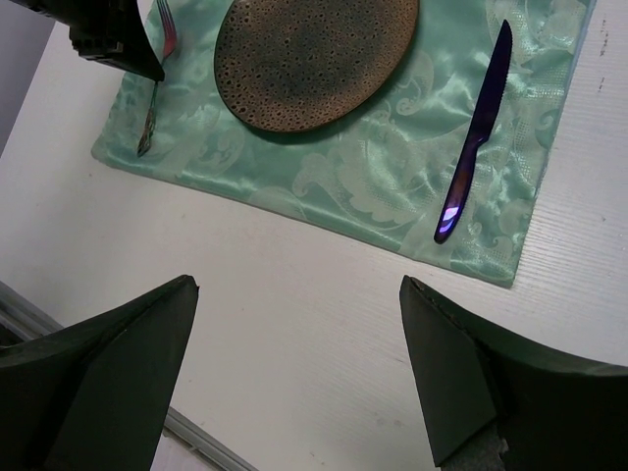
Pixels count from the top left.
- left or right the iridescent blue-purple knife: right
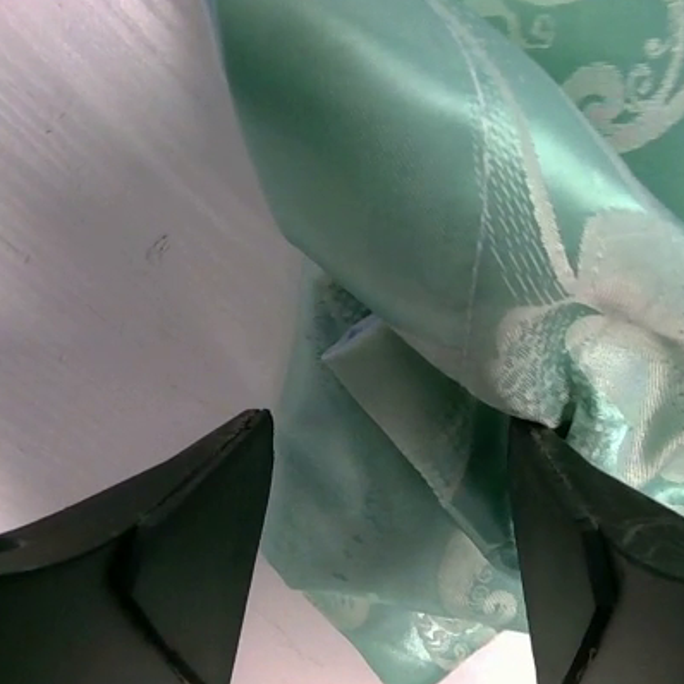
- left or right the cloth near (562, 225): right
